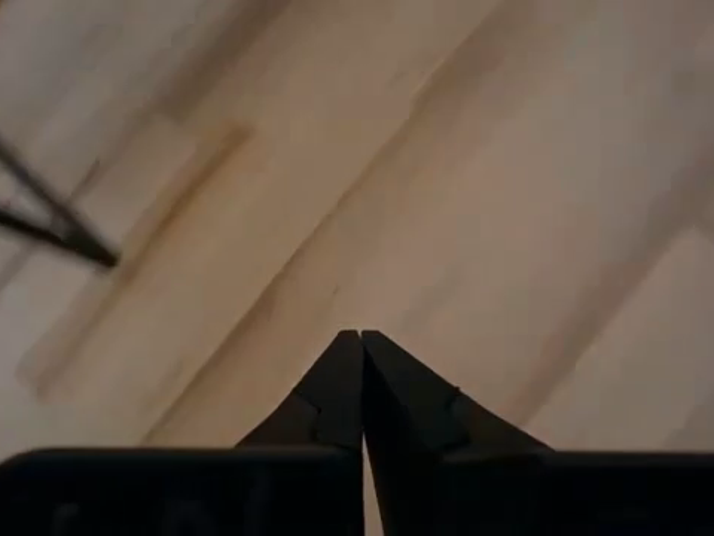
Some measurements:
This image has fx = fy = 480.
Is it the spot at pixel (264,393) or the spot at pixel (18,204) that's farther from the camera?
spot at pixel (18,204)
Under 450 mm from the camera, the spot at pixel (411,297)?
yes
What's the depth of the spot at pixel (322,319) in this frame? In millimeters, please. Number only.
250
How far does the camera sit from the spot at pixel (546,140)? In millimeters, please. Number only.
253
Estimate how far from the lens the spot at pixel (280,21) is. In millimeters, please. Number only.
298
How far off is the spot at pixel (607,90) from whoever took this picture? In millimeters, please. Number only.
254
